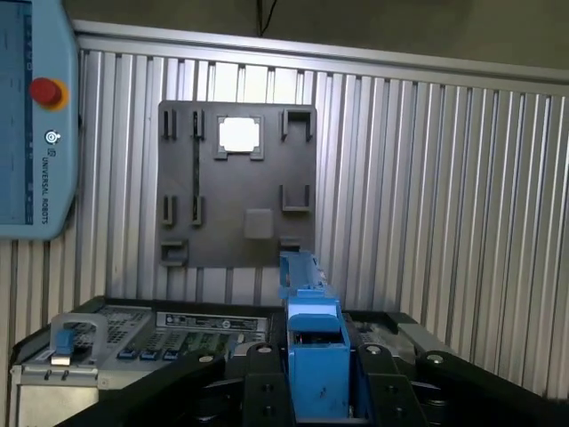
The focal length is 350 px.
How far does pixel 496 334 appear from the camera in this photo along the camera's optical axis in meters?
0.504

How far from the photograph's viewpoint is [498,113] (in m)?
0.494

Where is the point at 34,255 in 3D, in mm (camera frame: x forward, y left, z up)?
(454, 328, -50)

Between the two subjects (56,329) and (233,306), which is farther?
(233,306)

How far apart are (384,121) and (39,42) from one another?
17.11 inches

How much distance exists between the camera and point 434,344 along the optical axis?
37.4cm

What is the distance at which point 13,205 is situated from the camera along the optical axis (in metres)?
0.419

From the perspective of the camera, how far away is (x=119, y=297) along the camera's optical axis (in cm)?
46.0

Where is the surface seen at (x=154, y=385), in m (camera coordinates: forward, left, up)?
(0.086, 0.032, -0.042)

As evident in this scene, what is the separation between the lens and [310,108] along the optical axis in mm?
463

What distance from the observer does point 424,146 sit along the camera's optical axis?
1.600ft

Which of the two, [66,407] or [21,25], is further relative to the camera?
[21,25]

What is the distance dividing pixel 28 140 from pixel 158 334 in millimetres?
278

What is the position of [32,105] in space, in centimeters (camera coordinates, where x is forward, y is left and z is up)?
(40.7, 29.6, 13.2)

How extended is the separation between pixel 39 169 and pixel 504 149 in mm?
615

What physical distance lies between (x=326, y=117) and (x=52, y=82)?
32.9 cm

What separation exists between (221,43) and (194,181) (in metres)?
0.184

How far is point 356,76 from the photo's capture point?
47.6 cm

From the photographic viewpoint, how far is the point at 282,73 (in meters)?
0.465

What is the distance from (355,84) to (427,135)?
4.84 inches

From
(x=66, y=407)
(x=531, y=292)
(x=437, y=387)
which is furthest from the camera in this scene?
(x=531, y=292)

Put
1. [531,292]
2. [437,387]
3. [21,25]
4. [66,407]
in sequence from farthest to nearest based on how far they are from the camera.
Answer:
[531,292] → [21,25] → [66,407] → [437,387]

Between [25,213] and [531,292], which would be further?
[531,292]
